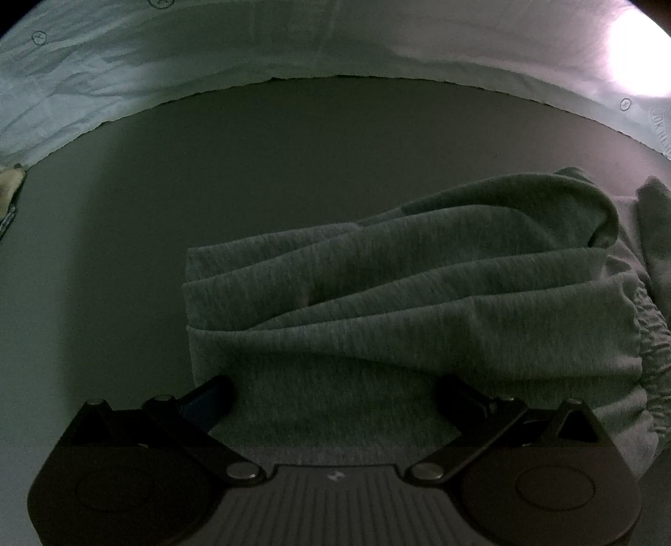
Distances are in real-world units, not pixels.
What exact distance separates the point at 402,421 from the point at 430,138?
234mm

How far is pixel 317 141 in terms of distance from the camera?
0.24 metres

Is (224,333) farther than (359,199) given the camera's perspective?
No

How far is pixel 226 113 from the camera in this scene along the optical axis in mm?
263

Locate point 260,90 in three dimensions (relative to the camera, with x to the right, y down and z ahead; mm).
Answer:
(-87, -220, 277)

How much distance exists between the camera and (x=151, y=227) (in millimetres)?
212

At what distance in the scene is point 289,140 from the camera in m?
0.24

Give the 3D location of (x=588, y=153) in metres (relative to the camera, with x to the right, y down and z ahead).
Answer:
(0.286, -0.166, 0.254)

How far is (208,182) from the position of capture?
22.7 cm

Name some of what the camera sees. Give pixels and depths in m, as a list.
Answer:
- desk [210,168]: 0.233 m
- grey garment [420,294]: 0.128 m

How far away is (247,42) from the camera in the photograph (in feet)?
0.77

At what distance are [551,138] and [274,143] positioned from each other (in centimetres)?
29.1

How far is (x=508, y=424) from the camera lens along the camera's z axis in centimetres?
7.6

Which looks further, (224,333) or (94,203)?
(94,203)

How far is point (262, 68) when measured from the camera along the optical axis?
269 millimetres

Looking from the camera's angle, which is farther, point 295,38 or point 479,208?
point 295,38

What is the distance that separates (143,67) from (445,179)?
0.35m

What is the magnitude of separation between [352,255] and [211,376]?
8.2cm
